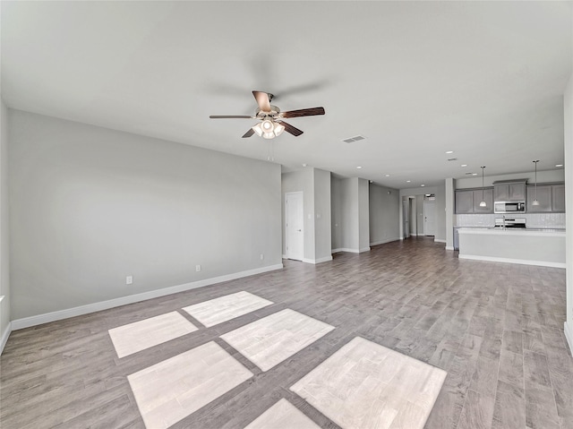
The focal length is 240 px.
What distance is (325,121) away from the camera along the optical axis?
136 inches

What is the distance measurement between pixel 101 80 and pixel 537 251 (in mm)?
9656

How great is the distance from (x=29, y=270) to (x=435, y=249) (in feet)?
35.8

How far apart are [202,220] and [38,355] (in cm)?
280

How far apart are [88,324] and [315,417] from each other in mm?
3188

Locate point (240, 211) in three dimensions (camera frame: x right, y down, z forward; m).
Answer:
(-1.05, -0.06, 5.36)

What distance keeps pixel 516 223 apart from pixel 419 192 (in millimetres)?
4417

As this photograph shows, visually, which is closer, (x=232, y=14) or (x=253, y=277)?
(x=232, y=14)

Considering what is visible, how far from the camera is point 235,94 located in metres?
2.68

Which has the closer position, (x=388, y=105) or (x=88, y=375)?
(x=88, y=375)

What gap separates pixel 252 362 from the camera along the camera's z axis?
226 centimetres

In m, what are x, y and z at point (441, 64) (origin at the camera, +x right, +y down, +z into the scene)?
(1.42, -1.36, 2.15)

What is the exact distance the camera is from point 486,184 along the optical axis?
867 cm

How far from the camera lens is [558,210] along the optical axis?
7.32m

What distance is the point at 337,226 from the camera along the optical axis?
8984mm

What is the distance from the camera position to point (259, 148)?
15.5 ft

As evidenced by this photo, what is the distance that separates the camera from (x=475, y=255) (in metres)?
7.18

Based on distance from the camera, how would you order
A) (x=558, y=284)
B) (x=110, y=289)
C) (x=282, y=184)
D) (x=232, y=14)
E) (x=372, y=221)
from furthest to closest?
(x=372, y=221), (x=282, y=184), (x=558, y=284), (x=110, y=289), (x=232, y=14)

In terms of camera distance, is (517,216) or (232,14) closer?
(232,14)

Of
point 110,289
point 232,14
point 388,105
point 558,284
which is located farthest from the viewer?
point 558,284

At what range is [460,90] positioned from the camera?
260 cm

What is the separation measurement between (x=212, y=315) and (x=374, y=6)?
3694mm

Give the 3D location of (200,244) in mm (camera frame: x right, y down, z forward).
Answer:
(-1703, 606, 4703)
